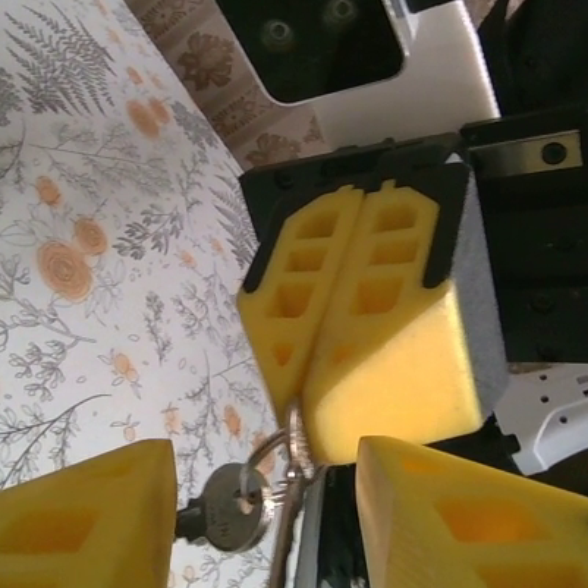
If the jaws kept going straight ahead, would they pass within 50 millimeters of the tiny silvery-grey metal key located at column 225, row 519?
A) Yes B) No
A
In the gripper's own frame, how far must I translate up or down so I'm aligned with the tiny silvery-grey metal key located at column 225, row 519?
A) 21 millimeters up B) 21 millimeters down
B
